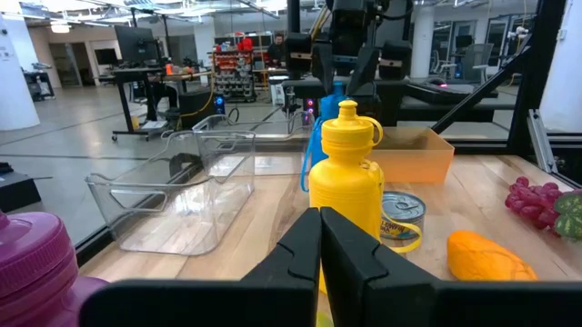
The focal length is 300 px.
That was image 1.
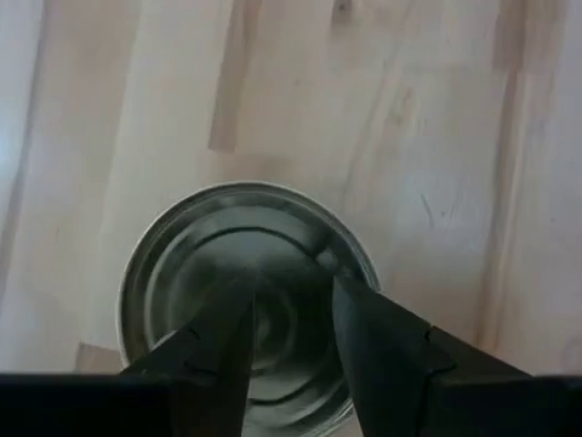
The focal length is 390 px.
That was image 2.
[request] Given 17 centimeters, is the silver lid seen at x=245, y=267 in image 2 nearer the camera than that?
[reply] Yes
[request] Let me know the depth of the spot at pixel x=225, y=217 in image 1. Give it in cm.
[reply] 43.7 centimeters
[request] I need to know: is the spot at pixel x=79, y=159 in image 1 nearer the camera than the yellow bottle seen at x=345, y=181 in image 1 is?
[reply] No
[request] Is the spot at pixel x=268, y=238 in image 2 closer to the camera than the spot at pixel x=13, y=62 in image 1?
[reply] Yes
